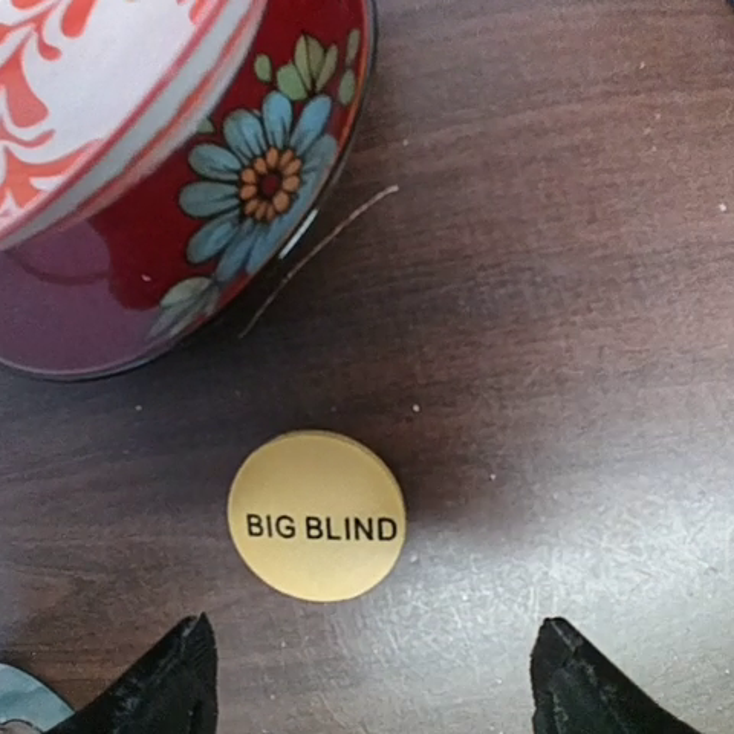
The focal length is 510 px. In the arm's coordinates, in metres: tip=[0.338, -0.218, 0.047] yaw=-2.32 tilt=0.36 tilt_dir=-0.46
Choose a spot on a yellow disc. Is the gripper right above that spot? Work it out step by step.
Yellow disc: at (315, 503)
Going straight down, the gripper lands at: (387, 573)
Error right in the picture: about -0.018 m
Error up in the picture: about 0.018 m
Picture right, in the arm's axes = (cos(yaw), sin(yaw)) = (cos(-2.32), sin(-2.32)) = (-0.681, -0.732)
Picture up, in the arm's axes = (-sin(yaw), cos(yaw)) = (0.732, -0.681)
Move = error right * picture right + error up * picture up = -0.018 * (-0.681, -0.732) + 0.018 * (0.732, -0.681) = (0.025, 0.001) m
Goal = tip + move = (0.338, -0.218) + (0.025, 0.001) = (0.363, -0.217) m
Length of the move = sqrt(0.025^2 + 0.001^2) = 0.025 m
Lined up (within 0.02 m)? 0.025 >= 0.02, so no
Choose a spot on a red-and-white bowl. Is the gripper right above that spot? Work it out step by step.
Red-and-white bowl: at (16, 113)
Going straight down, the gripper lands at: (387, 573)
Error right in the picture: about -0.097 m
Error up in the picture: about 0.123 m
Picture right, in the arm's axes = (cos(yaw), sin(yaw)) = (cos(-2.32), sin(-2.32)) = (-0.681, -0.732)
Picture up, in the arm's axes = (-sin(yaw), cos(yaw)) = (0.732, -0.681)
Move = error right * picture right + error up * picture up = -0.097 * (-0.681, -0.732) + 0.123 * (0.732, -0.681) = (0.156, -0.013) m
Goal = tip + move = (0.338, -0.218) + (0.156, -0.013) = (0.494, -0.231) m
Length of the move = sqrt(0.156^2 + (-0.013)^2) = 0.157 m
Lined up (within 0.02 m)? 0.157 >= 0.02, so no
